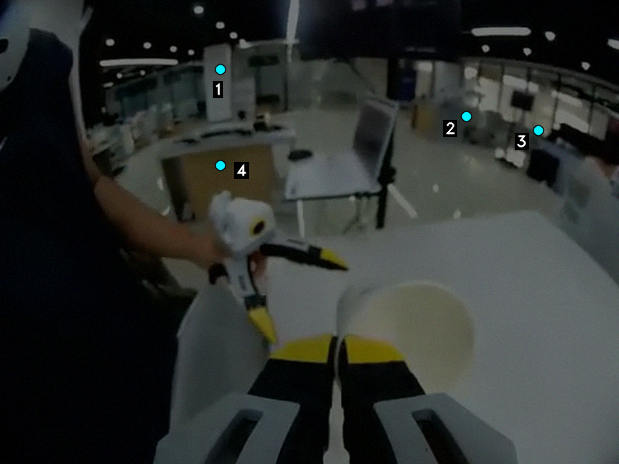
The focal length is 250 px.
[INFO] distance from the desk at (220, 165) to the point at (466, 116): 17 ft.
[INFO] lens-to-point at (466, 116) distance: 14 ft.
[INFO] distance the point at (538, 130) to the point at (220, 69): 26 ft.
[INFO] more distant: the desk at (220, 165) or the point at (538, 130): The point at (538, 130).
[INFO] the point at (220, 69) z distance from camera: 19 ft.
